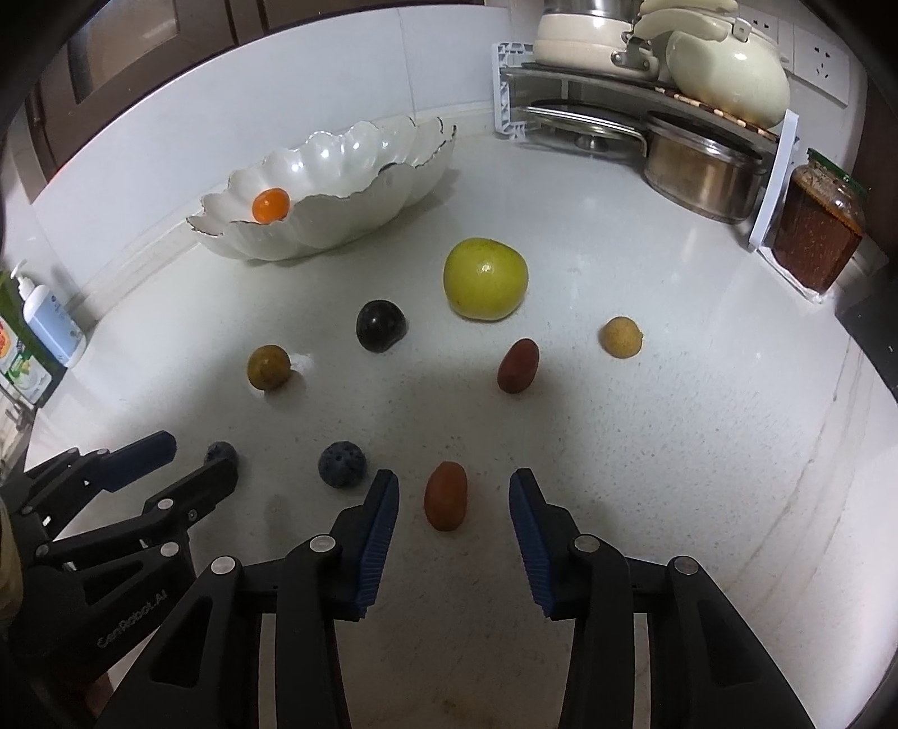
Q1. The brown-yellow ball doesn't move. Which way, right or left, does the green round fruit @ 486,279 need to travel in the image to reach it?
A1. left

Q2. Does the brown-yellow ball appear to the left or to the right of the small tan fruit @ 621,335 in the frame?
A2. left

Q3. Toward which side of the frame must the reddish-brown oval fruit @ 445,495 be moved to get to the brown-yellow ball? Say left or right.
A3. left

